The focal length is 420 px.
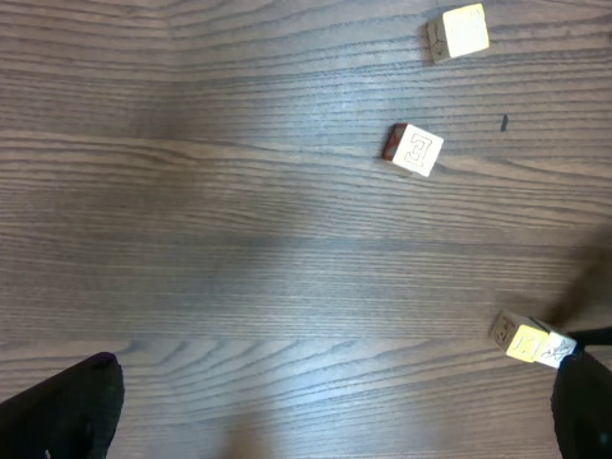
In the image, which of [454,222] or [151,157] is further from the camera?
[454,222]

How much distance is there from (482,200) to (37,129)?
34.3 cm

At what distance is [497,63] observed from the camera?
31.5 cm

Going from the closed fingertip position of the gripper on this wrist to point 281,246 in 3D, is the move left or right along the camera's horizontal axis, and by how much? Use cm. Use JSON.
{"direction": "left", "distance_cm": 2.4}

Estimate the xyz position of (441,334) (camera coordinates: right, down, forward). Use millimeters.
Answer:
(124, 96, 368)

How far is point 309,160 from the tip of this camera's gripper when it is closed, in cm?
24.3

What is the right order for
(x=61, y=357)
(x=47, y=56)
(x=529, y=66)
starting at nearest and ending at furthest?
1. (x=47, y=56)
2. (x=529, y=66)
3. (x=61, y=357)

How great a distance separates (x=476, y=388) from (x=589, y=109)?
270 millimetres

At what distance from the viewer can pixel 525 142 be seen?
33.1 cm

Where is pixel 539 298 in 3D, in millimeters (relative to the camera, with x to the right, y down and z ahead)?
(217, 64, 368)

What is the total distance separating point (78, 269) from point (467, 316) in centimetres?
32.6

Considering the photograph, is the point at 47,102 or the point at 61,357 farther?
the point at 61,357

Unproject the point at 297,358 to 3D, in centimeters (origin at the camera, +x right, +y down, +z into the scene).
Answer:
(-0.7, 11.3, 36.1)

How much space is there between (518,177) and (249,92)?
9.06 inches

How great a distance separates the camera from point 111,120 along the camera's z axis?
304 mm

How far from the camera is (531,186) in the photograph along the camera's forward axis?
1.120 feet

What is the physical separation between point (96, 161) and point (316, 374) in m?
0.247

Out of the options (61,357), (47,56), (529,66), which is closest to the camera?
(47,56)

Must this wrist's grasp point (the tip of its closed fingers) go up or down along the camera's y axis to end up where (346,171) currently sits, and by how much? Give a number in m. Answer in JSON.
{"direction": "up", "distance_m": 0.080}

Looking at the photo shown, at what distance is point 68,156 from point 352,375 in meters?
0.288

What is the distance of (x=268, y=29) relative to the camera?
297 mm

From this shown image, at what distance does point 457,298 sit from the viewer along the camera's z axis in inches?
14.20

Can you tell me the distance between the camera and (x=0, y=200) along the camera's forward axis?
31.1 cm

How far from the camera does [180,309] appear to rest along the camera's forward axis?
342 mm

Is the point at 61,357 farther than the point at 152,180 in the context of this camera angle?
Yes

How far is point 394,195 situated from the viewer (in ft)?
1.094

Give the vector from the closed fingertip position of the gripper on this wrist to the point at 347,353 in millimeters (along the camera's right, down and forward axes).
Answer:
(32, 76, 270)
